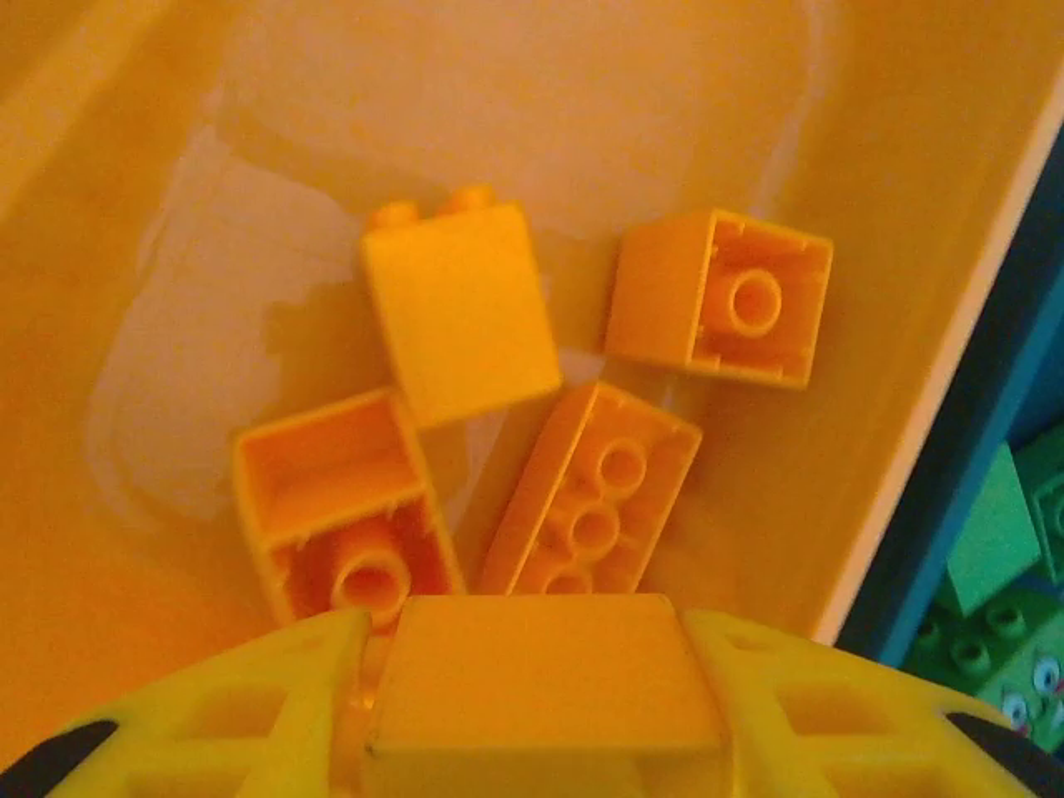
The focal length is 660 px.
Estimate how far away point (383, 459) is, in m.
0.13
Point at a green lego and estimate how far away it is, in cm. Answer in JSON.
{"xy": [999, 655], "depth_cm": 19.0}
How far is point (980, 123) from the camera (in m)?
0.14
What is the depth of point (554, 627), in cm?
8.5
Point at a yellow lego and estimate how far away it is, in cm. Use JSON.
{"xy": [453, 275], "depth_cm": 12.4}
